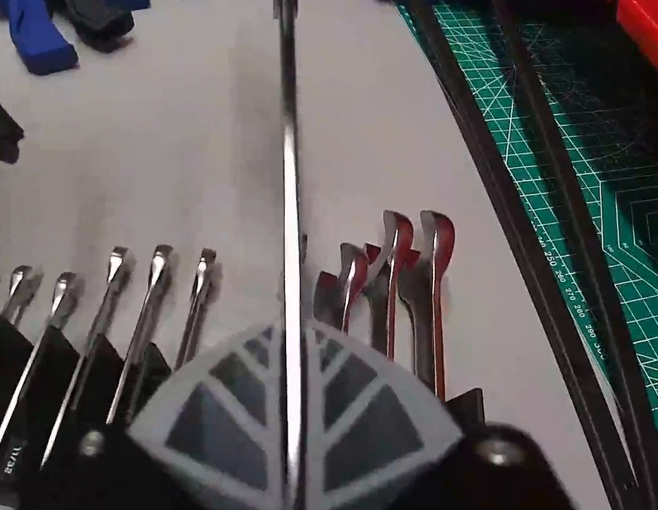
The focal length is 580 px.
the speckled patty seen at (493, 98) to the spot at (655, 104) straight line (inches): No speckled patty visible
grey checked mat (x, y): No grey checked mat visible
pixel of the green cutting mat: (633, 248)
